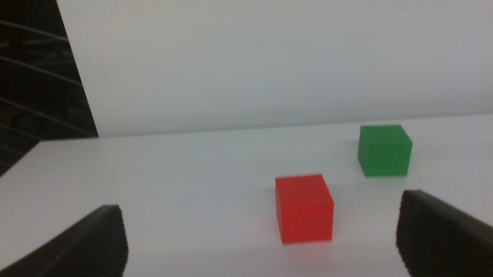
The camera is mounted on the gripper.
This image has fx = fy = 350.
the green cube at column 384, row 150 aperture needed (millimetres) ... 64
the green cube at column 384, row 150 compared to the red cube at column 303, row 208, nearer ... red cube
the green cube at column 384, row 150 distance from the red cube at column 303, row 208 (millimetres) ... 160
